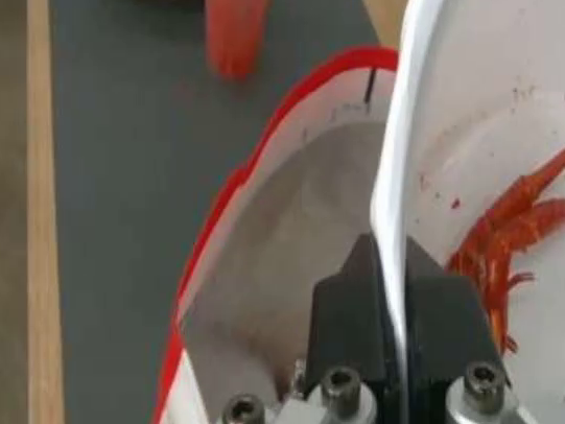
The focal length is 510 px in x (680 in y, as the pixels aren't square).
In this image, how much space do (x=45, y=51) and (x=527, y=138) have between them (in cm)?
52.6

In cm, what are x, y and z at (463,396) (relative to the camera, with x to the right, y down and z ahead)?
(3.2, 2.4, 8.6)

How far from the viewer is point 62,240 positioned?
0.477m

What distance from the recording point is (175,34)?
2.041 ft

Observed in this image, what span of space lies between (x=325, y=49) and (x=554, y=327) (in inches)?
20.22

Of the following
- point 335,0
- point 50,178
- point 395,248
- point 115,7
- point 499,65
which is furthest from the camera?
point 335,0

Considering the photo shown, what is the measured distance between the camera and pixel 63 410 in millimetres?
411

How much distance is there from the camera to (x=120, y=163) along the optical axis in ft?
1.724

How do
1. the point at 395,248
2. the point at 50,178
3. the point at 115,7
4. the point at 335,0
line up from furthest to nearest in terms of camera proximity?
the point at 335,0, the point at 115,7, the point at 50,178, the point at 395,248

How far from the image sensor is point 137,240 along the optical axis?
49.0cm

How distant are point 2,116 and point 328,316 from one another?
1547mm

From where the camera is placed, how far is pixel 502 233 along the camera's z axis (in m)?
0.188

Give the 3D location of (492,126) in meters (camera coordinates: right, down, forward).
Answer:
(0.081, -0.025, 0.187)

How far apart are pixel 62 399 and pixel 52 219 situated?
0.130 m

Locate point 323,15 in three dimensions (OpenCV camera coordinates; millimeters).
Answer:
(58, -202, 694)

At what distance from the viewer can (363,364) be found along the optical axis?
3.73 inches

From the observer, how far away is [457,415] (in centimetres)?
8.3

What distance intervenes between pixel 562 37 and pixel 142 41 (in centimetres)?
51.2

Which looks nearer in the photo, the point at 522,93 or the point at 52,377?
the point at 522,93

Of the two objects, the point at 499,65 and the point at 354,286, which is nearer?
the point at 354,286

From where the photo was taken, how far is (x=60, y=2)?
0.610 metres

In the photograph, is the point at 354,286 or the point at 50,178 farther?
the point at 50,178

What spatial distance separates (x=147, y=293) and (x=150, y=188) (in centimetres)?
8.9
